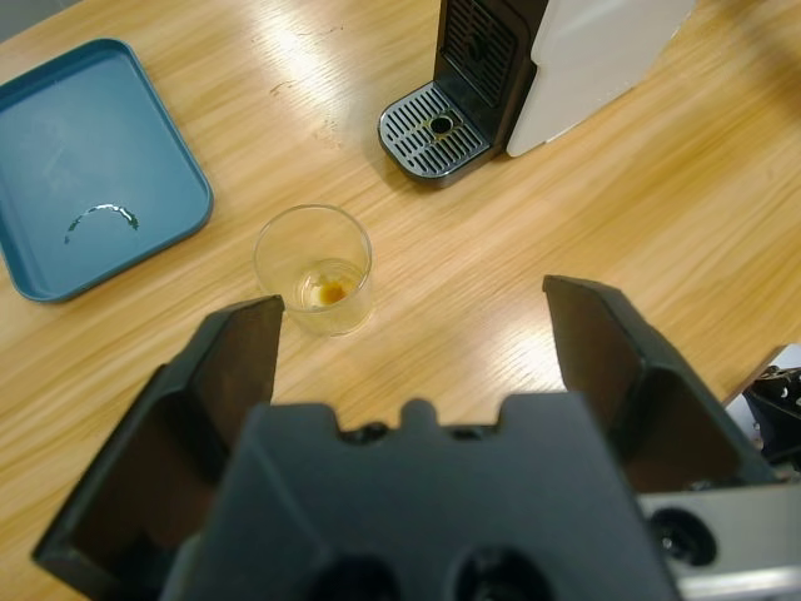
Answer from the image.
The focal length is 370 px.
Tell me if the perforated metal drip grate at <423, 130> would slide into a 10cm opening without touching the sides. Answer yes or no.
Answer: Yes
